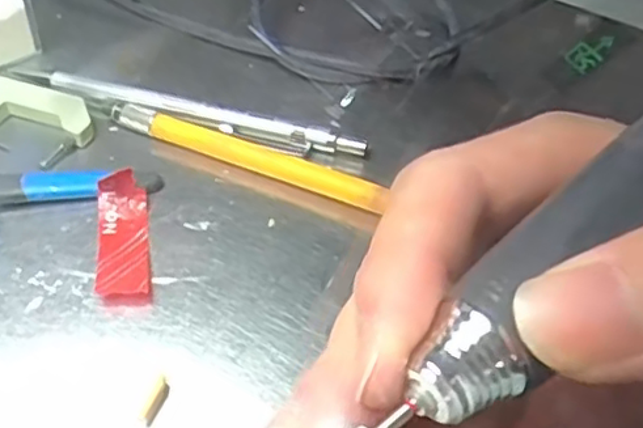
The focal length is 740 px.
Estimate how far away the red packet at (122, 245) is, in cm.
22.9
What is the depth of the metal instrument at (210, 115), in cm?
27.1
